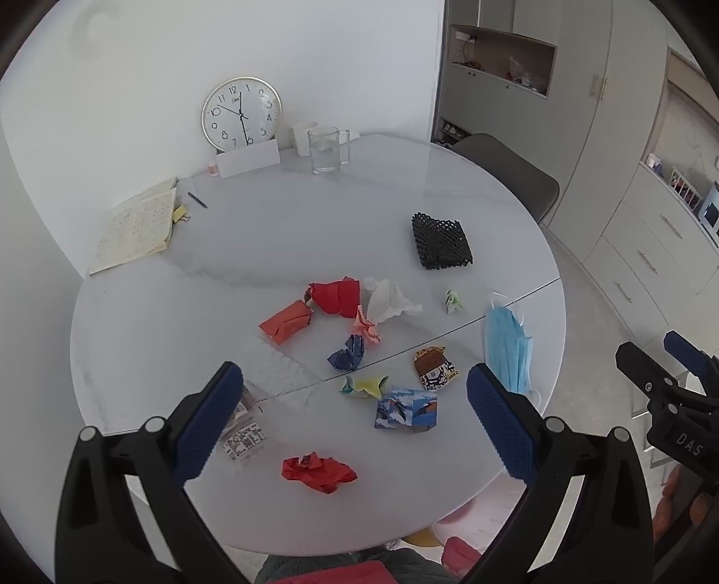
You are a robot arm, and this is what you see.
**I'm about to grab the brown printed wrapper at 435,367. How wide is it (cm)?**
~4.5 centimetres

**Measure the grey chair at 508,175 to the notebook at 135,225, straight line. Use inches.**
~42.5 inches

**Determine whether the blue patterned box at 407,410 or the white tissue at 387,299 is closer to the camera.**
the blue patterned box

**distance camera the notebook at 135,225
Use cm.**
~56.4 centimetres

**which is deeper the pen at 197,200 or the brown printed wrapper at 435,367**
the pen

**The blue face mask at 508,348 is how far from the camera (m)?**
~0.345 metres

